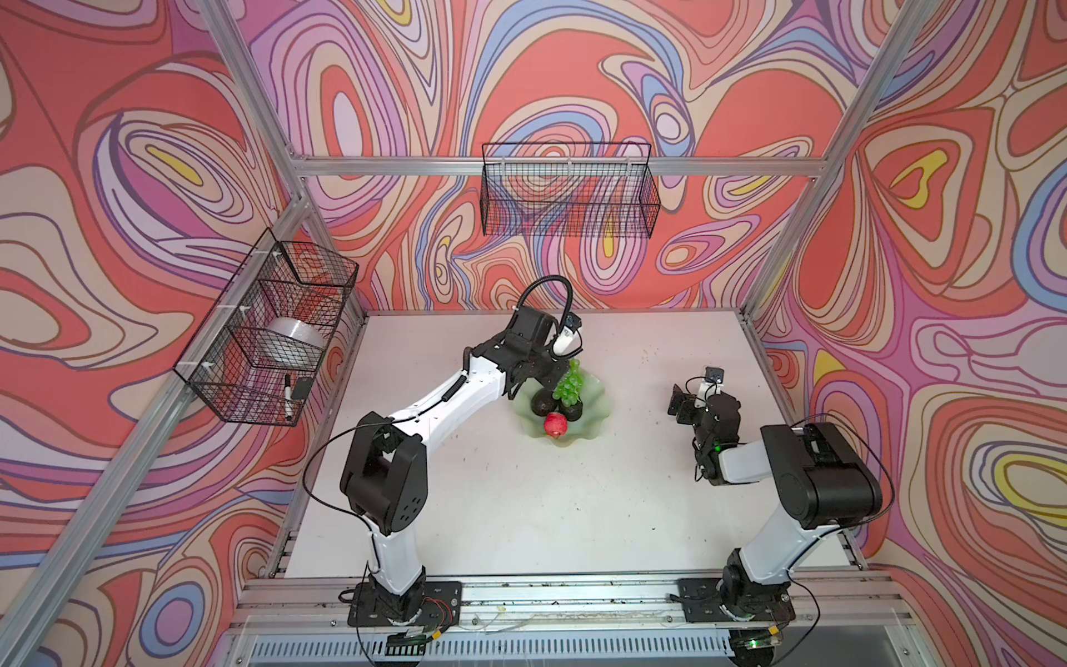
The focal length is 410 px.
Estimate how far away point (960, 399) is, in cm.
65.3
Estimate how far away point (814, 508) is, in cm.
48.4
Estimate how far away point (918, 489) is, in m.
0.719
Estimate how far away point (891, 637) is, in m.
0.725
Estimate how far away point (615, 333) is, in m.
1.193
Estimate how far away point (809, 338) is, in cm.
100.7
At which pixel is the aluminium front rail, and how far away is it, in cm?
(612, 609), 74.8 cm
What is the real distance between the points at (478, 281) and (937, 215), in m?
0.985
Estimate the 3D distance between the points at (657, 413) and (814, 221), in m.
0.608
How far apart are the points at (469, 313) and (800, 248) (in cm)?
93.2
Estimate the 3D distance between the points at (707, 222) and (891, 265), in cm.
41.0
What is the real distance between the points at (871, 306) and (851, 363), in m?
0.129
